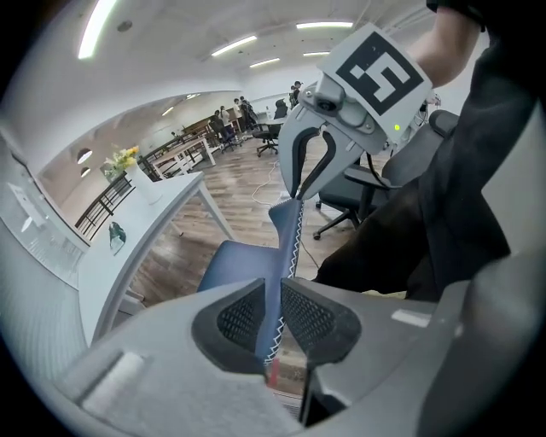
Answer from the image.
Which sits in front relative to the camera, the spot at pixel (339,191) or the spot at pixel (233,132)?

Of the spot at pixel (339,191) and the spot at pixel (233,132), the shallower in depth is the spot at pixel (339,191).

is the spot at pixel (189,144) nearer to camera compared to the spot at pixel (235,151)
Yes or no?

Yes.

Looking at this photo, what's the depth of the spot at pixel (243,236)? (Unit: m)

The estimated depth of the spot at pixel (243,236) from the camera is 1.28 meters.

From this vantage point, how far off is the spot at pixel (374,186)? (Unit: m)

Relative to the camera, the spot at pixel (374,186) sits at a depth of 0.47 meters.

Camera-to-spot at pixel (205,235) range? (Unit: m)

The spot at pixel (205,235) lies at roughly 1.40 meters from the camera.

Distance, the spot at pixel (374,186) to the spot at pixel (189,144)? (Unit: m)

As the crow flies, the spot at pixel (374,186) to the spot at pixel (189,144) is 3.13 meters.

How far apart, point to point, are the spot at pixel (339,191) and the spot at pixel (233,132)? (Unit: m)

Straight-line distance, the spot at pixel (339,191) to the spot at pixel (233,132): 4.14 meters.

